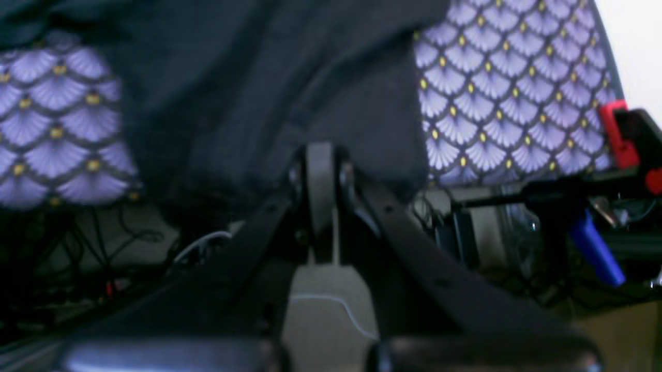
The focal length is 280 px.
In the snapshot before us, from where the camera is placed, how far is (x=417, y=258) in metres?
0.06

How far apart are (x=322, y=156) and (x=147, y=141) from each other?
0.399 feet

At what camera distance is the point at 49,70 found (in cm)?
16.4

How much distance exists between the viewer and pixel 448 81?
0.688 ft

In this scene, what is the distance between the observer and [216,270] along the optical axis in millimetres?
61

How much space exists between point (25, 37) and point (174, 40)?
87mm

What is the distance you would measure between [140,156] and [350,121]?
128 millimetres

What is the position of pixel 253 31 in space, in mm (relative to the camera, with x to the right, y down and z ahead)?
(-50, -100, 182)

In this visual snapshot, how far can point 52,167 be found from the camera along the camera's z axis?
155 millimetres

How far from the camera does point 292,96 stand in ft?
0.59

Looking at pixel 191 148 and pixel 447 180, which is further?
pixel 447 180

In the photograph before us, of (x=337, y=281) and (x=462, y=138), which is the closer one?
(x=462, y=138)

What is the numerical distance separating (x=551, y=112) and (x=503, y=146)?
55 mm

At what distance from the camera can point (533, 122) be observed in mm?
217

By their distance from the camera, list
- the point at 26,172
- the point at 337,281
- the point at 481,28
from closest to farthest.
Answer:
the point at 26,172 < the point at 481,28 < the point at 337,281

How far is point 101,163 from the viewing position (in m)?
0.16

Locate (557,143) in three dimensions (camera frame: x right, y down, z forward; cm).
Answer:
(17.5, -3.3, 21.7)

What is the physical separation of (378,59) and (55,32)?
203mm

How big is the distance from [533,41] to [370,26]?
0.457ft

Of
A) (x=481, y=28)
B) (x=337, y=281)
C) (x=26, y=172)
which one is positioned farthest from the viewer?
(x=337, y=281)

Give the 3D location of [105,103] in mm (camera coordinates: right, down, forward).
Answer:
(-132, -48, 164)

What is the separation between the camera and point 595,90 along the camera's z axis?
0.23 meters
